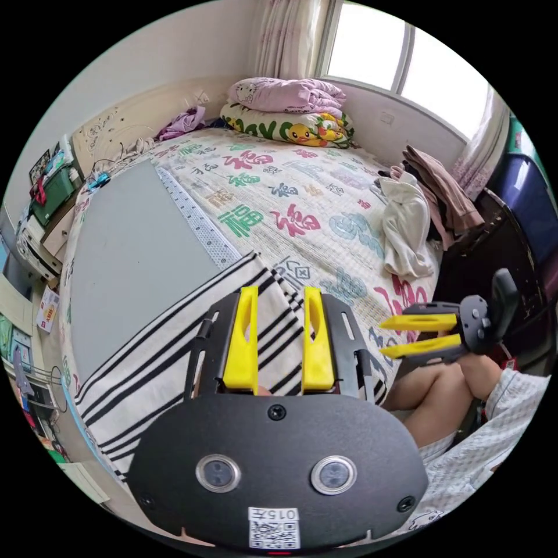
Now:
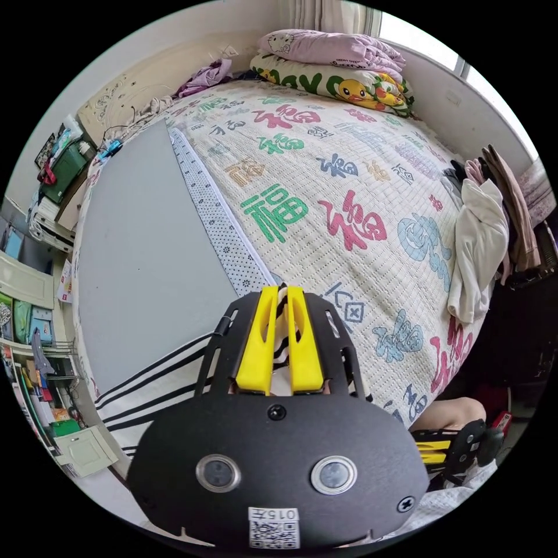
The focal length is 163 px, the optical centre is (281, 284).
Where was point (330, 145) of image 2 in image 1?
[279, 177]
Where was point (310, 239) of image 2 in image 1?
[265, 233]
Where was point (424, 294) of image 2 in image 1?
[359, 259]
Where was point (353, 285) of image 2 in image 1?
[299, 256]
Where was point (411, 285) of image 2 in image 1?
[345, 253]
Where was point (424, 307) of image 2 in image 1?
[360, 267]
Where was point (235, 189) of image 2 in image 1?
[213, 209]
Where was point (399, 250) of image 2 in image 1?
[330, 233]
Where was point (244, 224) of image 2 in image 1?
[221, 228]
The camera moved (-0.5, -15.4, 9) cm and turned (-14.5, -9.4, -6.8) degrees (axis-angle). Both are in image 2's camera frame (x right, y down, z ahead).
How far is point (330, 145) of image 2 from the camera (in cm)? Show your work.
Match in image 1: (279, 177)
Lens distortion: too large to triangulate
Depth ~ 33.9 cm
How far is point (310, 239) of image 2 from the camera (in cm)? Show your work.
Match in image 1: (265, 233)
Lens distortion: small
With the camera's turn undone = (265, 233) rotated by (14.5, 9.4, 6.8) degrees = (301, 182)
Parallax in y = 182 - 239 = -57 px
Pixels from centre = 182 - 284 = -102 px
Depth = (focal length * move down - pixels from centre * move ahead) / parallax = (163 * (-15.4) - (-102) * 9) / (-57) = (-2510.2 - (-918)) / (-57) = -1592.2 / (-57) = 27.9 cm
